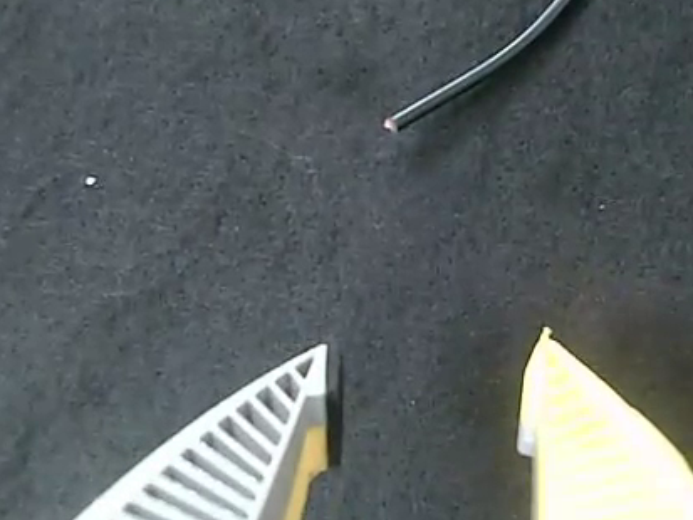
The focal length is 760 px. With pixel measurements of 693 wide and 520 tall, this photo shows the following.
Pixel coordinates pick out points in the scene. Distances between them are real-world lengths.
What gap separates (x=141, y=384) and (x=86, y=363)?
0.014 m

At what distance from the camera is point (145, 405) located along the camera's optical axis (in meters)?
0.165

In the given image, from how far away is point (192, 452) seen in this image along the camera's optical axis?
0.101 m

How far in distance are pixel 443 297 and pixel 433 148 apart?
0.104 feet

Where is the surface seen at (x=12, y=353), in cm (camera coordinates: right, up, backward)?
(-7.4, -2.1, -17.2)

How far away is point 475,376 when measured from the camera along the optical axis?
0.499 feet

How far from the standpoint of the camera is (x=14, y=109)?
0.180 metres

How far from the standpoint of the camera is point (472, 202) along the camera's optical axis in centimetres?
15.7

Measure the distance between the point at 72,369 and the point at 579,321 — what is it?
10.8 cm

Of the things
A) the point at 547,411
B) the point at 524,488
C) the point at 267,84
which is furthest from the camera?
the point at 267,84

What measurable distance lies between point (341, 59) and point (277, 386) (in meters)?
0.082

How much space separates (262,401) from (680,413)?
8.2cm

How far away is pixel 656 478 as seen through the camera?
94 mm

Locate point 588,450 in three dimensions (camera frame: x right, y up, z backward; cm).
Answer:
(3.3, -2.6, -10.3)

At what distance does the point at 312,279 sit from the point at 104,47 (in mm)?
74

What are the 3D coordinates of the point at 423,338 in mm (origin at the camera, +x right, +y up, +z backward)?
(16, -16, -155)

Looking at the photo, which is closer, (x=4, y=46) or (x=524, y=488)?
(x=524, y=488)

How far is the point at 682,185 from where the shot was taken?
0.149 metres

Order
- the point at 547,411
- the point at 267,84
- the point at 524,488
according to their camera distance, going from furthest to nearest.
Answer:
1. the point at 267,84
2. the point at 524,488
3. the point at 547,411

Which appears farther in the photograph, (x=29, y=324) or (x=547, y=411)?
(x=29, y=324)

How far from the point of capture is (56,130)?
178 millimetres

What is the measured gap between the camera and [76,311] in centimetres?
17.1

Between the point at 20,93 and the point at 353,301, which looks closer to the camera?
the point at 353,301
